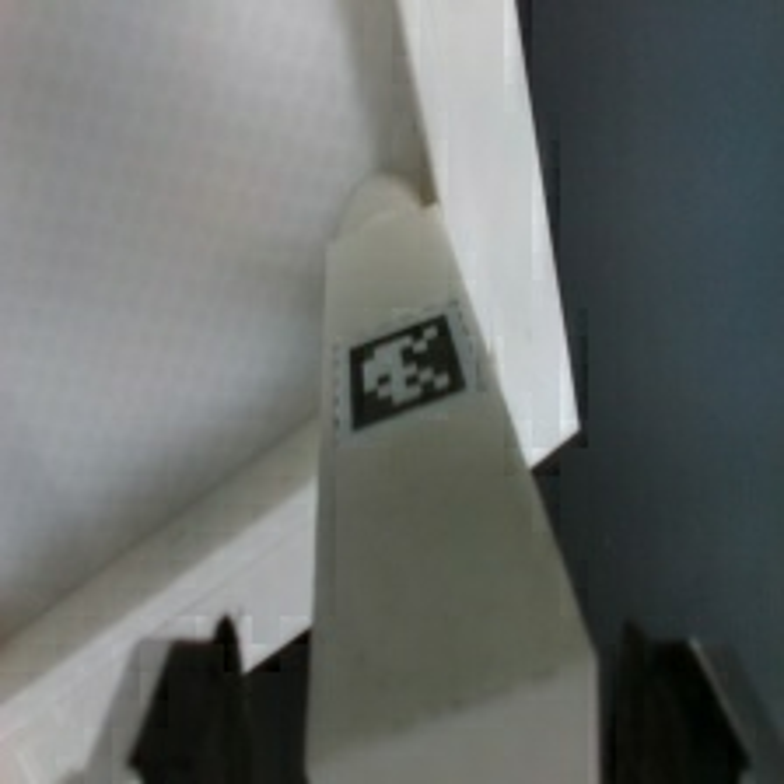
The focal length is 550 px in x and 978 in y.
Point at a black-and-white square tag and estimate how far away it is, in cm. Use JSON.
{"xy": [407, 369], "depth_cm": 10.7}
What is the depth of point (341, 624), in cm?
7.5
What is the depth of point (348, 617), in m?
0.076
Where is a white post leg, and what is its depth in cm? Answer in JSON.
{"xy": [428, 526], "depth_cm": 8.1}
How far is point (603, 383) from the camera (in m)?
0.207
